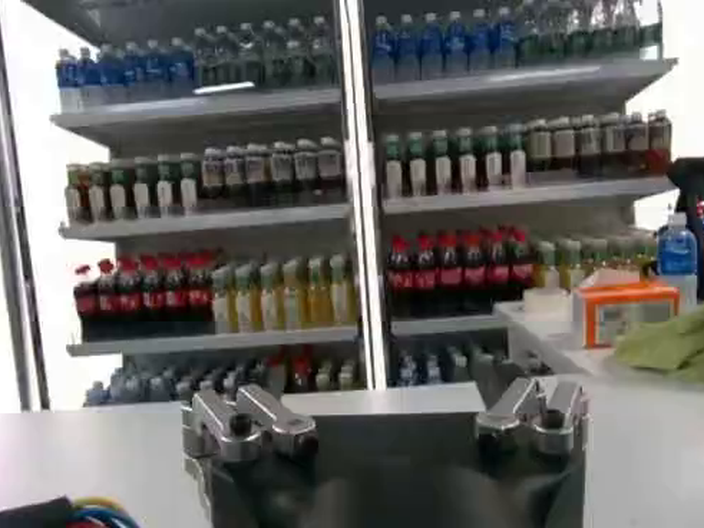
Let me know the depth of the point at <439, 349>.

About 156.3 centimeters.

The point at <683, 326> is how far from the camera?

About 61.6 centimeters.

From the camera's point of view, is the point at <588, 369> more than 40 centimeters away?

Yes.

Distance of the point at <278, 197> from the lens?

About 148.0 centimeters.

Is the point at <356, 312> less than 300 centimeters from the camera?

Yes.

